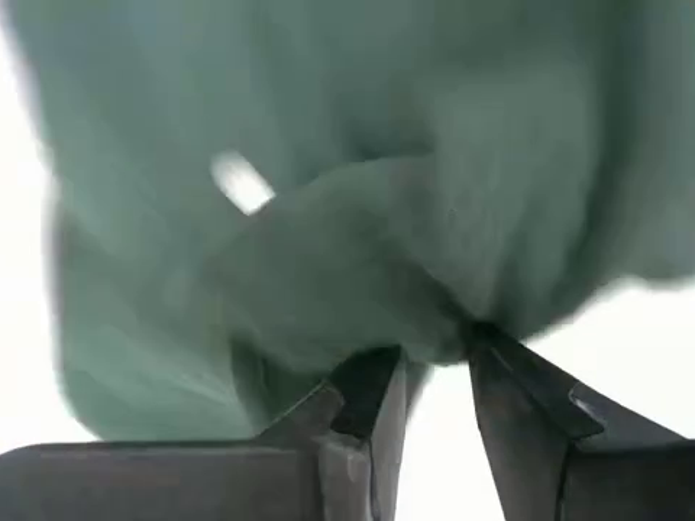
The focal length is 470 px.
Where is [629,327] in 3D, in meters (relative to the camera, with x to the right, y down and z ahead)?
(0.099, 0.024, 0.155)

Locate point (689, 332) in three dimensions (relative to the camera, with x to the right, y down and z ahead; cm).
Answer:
(11.8, 2.5, 14.9)

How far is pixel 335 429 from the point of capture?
61 mm

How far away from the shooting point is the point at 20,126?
0.584ft

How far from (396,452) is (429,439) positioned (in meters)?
0.117

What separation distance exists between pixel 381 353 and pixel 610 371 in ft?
0.385

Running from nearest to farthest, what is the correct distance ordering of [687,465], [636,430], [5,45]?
[687,465] < [636,430] < [5,45]

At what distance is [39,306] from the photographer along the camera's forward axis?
0.201 meters

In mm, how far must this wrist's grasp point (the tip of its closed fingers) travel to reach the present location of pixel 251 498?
76

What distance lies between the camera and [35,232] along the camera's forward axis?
19.1 centimetres

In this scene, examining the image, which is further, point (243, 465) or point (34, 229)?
point (34, 229)

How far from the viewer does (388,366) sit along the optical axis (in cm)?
8.0

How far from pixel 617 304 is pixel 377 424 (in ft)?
0.427

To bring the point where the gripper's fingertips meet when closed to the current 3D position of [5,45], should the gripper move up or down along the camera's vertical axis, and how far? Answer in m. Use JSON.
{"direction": "up", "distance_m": 0.093}

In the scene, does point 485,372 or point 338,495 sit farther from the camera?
point 485,372

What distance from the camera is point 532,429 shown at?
0.212 feet

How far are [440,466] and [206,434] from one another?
9.4cm

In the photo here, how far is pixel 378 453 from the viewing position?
2.41 inches

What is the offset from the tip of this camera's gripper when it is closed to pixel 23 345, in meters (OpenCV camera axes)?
(-0.156, 0.015, 0.101)

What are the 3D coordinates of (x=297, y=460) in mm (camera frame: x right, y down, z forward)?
(-4, 15, 36)

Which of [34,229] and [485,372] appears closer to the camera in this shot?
[485,372]

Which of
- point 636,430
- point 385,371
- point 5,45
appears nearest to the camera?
point 636,430

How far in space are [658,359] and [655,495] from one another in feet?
0.468

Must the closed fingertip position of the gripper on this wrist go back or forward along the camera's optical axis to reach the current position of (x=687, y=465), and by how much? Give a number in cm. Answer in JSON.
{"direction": "back", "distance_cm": 7.4}

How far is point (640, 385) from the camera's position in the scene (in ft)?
0.518

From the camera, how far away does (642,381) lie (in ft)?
0.516
